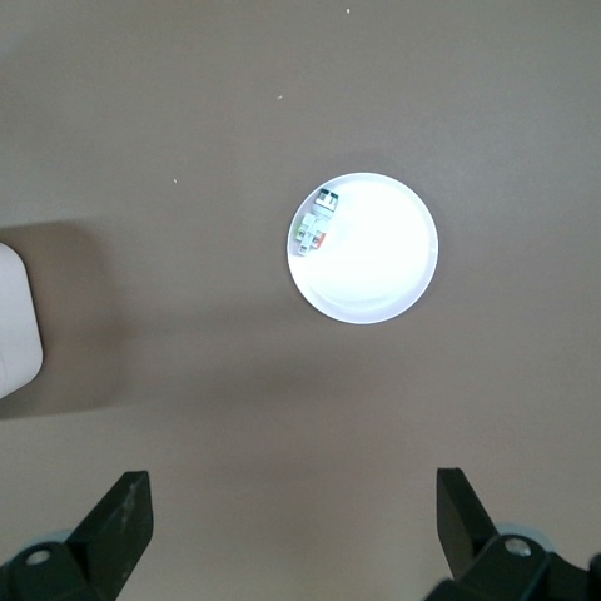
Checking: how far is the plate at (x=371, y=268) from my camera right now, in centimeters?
Close to 60.9 cm.

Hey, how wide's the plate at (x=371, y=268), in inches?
Close to 7.3 in.

